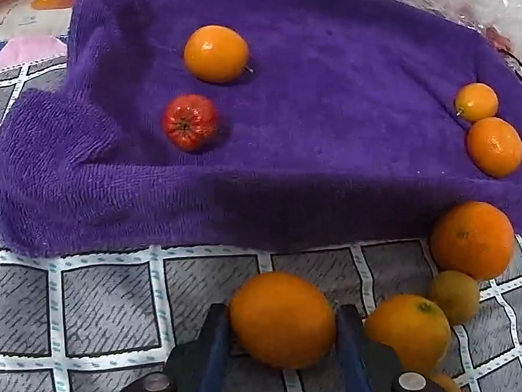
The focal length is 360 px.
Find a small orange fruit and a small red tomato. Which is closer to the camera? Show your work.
Small orange fruit: pixel (493, 143), depth: about 19.6 cm
Small red tomato: pixel (189, 120), depth: about 14.1 cm
Compare the depths: 14.1 < 19.6
Answer: small red tomato
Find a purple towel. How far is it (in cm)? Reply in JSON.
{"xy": [344, 141], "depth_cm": 18.7}
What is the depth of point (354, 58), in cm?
24.0
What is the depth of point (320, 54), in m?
0.228
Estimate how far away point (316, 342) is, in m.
0.110
